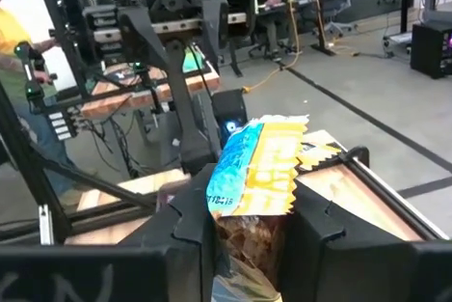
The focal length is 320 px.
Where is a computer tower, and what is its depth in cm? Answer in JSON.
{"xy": [437, 44], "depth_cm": 301.4}
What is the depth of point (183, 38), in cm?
35.8
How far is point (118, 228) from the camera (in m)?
0.757
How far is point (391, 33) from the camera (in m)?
4.613
